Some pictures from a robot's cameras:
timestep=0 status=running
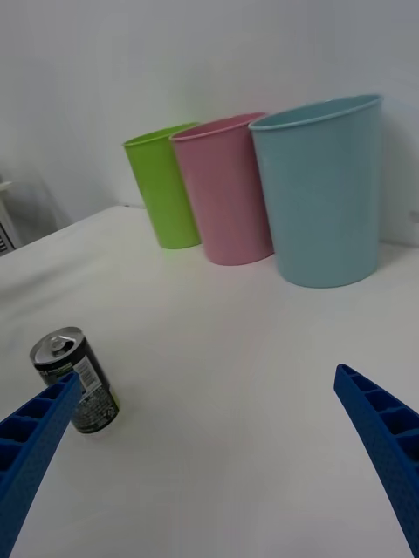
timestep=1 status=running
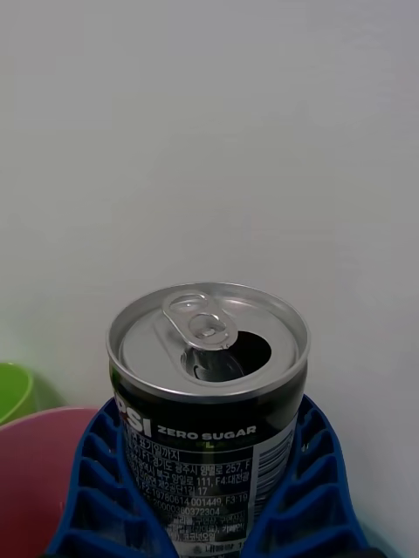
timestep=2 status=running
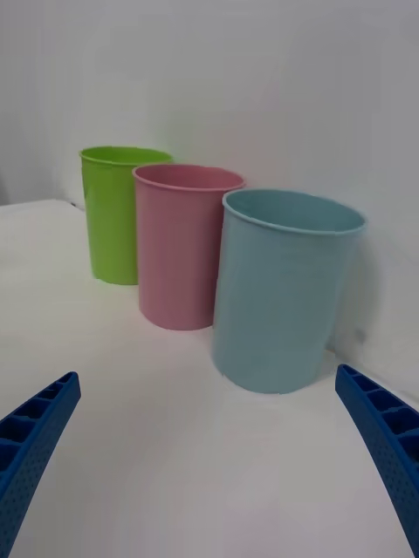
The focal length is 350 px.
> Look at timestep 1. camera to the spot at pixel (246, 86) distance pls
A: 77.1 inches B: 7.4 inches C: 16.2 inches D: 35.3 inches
B: 7.4 inches
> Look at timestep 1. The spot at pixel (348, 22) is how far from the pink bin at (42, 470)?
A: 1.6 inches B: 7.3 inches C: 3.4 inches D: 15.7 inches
D: 15.7 inches
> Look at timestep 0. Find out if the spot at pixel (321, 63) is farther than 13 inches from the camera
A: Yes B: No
A: Yes
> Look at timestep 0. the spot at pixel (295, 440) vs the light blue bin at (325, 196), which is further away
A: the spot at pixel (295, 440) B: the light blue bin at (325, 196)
B: the light blue bin at (325, 196)
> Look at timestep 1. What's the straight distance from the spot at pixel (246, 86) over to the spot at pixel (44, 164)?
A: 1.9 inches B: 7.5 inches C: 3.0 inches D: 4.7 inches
B: 7.5 inches
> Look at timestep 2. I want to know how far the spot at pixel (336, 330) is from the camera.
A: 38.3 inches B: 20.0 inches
B: 20.0 inches
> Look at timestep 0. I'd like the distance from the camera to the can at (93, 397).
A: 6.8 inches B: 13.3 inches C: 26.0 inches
B: 13.3 inches
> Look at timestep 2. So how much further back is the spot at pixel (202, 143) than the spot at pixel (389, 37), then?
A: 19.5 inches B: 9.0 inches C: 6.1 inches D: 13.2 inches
B: 9.0 inches
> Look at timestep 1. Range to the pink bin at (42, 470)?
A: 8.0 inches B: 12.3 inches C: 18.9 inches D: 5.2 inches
B: 12.3 inches
